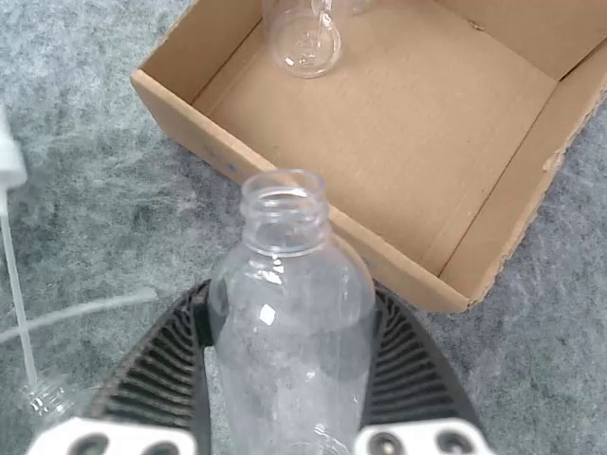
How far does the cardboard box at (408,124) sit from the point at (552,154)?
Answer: 76 mm
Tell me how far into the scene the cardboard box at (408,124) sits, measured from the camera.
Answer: 231 mm
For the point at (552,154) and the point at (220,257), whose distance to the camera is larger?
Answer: the point at (220,257)
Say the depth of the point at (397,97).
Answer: 234 mm
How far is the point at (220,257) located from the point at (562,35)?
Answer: 206 mm
